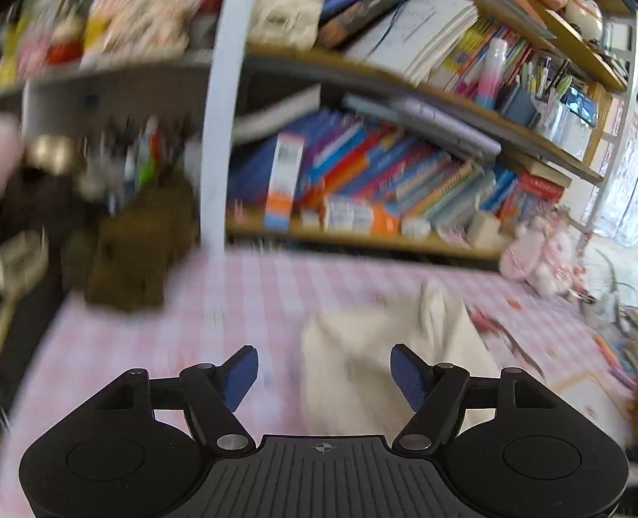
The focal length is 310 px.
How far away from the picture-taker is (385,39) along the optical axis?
38.7 cm

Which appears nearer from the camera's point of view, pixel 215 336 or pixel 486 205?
pixel 215 336

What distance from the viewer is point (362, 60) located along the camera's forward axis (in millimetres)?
404

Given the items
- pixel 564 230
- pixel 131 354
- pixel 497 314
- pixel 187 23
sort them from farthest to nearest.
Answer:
pixel 564 230 > pixel 497 314 > pixel 187 23 > pixel 131 354

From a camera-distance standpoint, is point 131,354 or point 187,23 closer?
point 131,354

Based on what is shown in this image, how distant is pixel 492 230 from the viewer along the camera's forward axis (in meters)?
0.62

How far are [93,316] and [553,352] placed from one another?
71.3cm

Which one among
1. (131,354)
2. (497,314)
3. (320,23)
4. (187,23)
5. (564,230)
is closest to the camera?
(131,354)

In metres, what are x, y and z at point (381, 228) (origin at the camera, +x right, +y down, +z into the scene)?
(0.114, -0.055, 0.562)

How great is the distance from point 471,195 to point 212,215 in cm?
53.2

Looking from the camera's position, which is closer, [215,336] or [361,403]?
[361,403]

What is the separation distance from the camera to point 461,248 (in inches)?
24.04

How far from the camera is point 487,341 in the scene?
0.41 m

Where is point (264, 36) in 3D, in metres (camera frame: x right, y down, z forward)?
(-0.076, -0.310, 0.347)

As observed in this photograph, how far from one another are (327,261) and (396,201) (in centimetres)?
20.2

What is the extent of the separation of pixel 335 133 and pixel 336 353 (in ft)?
1.20

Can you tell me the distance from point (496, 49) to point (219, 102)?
504mm

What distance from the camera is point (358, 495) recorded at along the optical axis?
0.141 feet

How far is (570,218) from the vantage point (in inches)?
26.51

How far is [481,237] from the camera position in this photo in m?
0.62

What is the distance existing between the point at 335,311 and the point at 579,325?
58.5cm

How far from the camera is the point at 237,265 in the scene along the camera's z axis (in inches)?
18.47

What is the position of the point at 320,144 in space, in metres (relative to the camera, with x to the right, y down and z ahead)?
(0.001, -0.199, 0.517)
